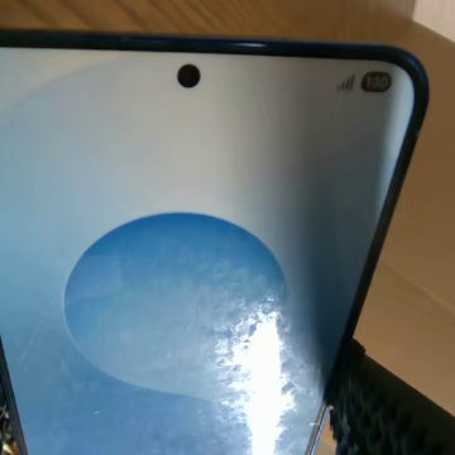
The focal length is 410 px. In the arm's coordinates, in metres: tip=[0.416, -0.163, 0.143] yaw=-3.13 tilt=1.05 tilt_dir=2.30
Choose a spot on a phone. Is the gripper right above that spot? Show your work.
Phone: pixel (178, 166)
Where the gripper would land: (171, 373)
Gap right in the image: about 0.023 m
Gap up in the image: about 0.042 m
Image right, in the arm's axes = (cos(yaw), sin(yaw)) = (cos(-3.13), sin(-3.13)) = (-1.000, -0.012)
Image up, in the arm's axes = (-sin(yaw), cos(yaw)) = (0.012, -1.000)
Move = gap right * image right + gap up * image up = 0.023 * (-1.000, -0.012) + 0.042 * (0.012, -1.000) = (-0.022, -0.042) m
Target = tip + move = (0.416, -0.163) + (-0.022, -0.042) = (0.394, -0.205) m
Length of the move = sqrt((-0.022)^2 + (-0.042)^2) = 0.047 m
Lined up (within 0.02 m)? 0.047 >= 0.02, so no
